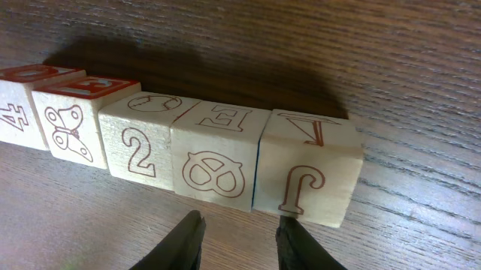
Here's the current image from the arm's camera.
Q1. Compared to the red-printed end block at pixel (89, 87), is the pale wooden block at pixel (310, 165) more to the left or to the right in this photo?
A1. right

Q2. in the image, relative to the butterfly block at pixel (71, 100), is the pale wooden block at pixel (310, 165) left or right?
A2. right

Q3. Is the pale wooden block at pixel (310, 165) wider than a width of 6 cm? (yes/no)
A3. no

